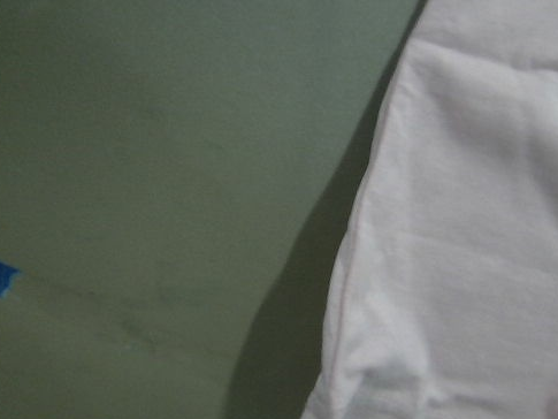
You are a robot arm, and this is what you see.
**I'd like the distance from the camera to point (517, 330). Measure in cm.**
The camera is 18.1 centimeters from point (517, 330).

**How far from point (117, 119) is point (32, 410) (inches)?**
That's roughly 3.7 inches.

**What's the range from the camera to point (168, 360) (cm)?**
Somewhere near 17.0 centimeters.

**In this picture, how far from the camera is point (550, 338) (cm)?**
It's about 18.3 centimeters away.

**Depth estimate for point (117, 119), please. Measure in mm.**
It's roughly 157 millimeters from the lens.

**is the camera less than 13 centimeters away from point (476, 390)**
No

